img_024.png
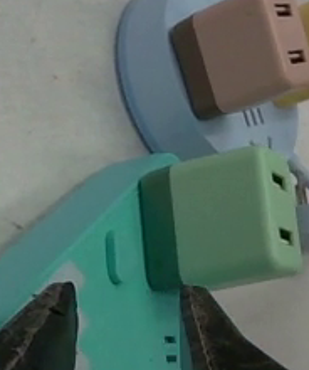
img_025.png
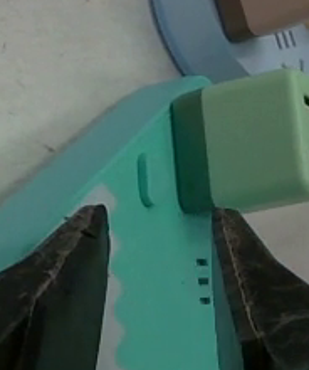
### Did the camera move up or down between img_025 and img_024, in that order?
up

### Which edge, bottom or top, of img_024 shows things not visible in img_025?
top

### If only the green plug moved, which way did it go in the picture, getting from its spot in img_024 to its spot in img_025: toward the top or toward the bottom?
toward the top

